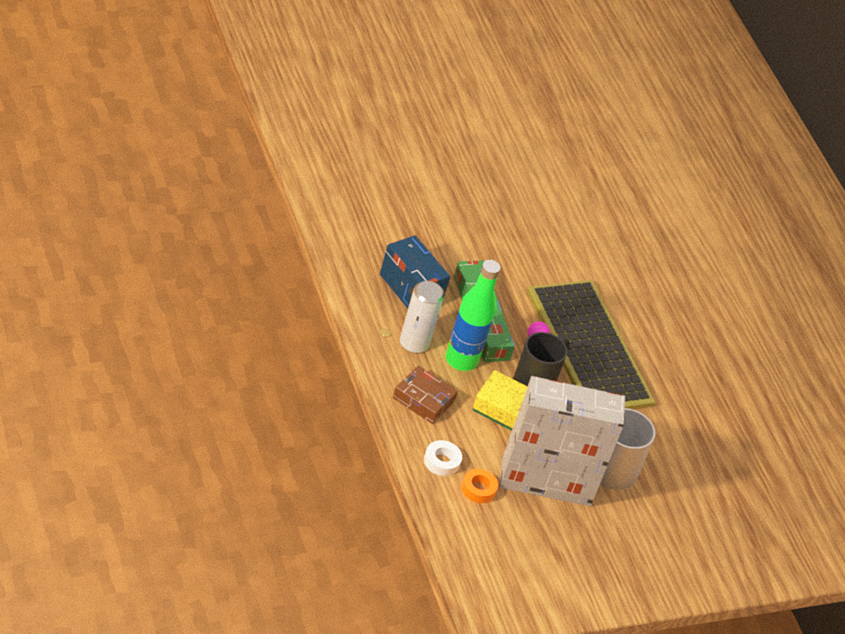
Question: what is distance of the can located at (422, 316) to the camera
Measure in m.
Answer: 3.91 m.

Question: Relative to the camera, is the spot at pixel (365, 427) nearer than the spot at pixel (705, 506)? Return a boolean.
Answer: False

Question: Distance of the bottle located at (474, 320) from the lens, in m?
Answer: 3.89 m.

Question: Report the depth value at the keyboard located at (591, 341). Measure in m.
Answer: 4.07 m.

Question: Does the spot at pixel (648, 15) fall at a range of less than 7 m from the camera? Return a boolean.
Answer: True

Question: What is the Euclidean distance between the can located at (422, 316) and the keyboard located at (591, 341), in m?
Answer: 0.34 m.

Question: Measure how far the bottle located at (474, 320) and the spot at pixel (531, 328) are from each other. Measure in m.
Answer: 0.18 m.

